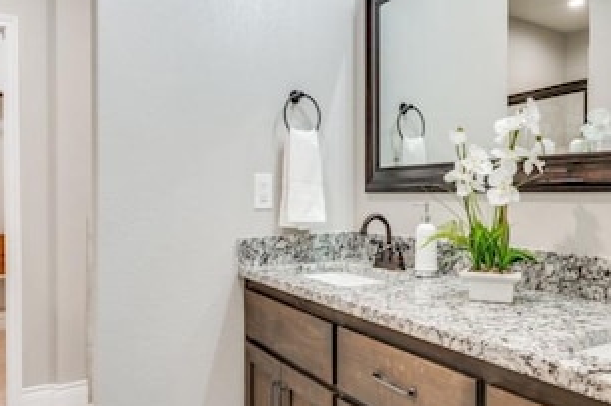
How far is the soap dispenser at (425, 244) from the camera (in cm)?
165.0
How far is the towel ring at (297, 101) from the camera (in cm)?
193.7
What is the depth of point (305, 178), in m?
1.875
